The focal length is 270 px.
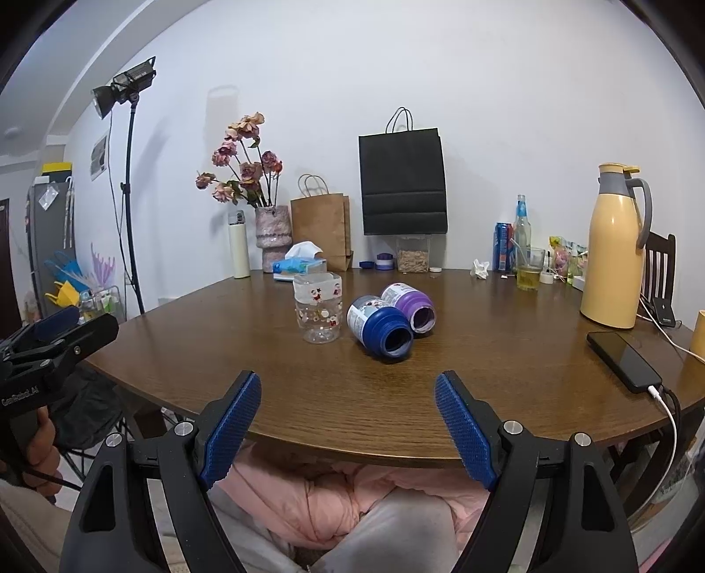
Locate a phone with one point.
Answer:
[624, 362]

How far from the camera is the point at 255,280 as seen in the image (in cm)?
84.1

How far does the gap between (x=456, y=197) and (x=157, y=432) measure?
1.08 meters

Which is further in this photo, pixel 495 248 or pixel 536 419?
pixel 495 248

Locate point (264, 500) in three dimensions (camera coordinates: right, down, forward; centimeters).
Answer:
(-11.3, 27.0, 27.8)

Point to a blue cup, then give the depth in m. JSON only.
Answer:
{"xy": [381, 329], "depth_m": 0.301}

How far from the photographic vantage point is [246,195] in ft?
2.84

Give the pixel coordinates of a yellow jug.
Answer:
(615, 247)

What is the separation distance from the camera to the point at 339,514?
0.30 m

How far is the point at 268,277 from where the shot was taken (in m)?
0.87

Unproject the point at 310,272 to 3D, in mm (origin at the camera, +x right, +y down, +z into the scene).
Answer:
(-105, -74, 743)

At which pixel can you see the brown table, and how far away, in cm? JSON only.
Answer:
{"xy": [507, 397], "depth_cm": 22.7}

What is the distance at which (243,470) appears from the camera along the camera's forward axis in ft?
1.01

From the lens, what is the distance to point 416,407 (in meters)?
0.23

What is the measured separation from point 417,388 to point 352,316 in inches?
5.26

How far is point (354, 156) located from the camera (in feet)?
2.79

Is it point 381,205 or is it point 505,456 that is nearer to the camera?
point 505,456

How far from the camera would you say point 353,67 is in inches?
28.89

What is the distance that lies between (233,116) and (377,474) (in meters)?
1.30

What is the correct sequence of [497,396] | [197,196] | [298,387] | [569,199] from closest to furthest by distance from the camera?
[497,396] → [298,387] → [569,199] → [197,196]

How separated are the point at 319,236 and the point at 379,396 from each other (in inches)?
28.54

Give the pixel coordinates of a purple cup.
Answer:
(408, 304)
